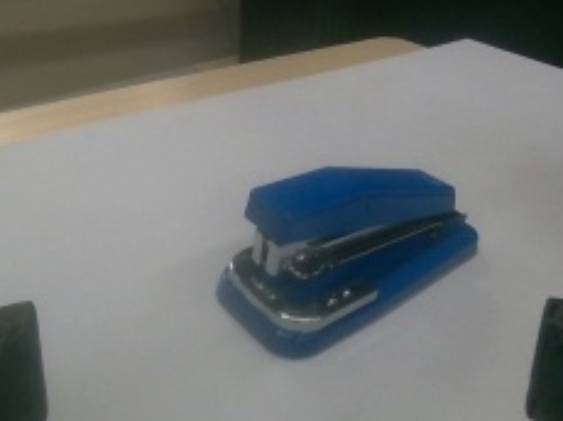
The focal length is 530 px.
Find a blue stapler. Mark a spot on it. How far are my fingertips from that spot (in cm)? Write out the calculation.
Where the fingertips would meet: pixel (278, 324), depth ≈ 11.4 cm
Blue stapler: pixel (363, 233), depth ≈ 23.0 cm
Ahead = object depth − fingertip depth = 23.0 − 11.4 = 11.6 cm
Right of the fingertips ≈ 4.7 cm
Down from the fingertips ≈ -3.2 cm
Straight-line distance = √(ahead² + right² + down²) = √(11.6² + 4.7² + (-3.2)²) = 12.9 cm
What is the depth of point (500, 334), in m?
0.228
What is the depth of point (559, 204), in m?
0.311
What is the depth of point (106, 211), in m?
0.285
